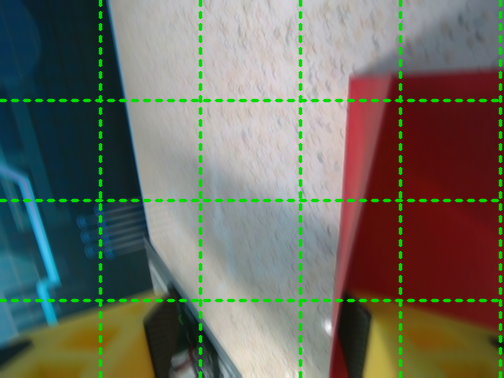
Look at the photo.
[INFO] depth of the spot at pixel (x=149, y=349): 72 mm
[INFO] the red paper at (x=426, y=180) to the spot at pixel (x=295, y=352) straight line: 182 mm
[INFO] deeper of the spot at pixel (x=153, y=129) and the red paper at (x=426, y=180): the spot at pixel (x=153, y=129)
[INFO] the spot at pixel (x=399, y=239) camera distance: 129 mm
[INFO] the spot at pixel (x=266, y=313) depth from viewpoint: 269 mm
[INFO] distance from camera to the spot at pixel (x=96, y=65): 626 mm
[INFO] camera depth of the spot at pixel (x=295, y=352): 239 mm
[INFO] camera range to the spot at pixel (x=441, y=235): 116 mm
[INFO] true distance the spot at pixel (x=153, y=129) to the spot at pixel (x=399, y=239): 410 mm
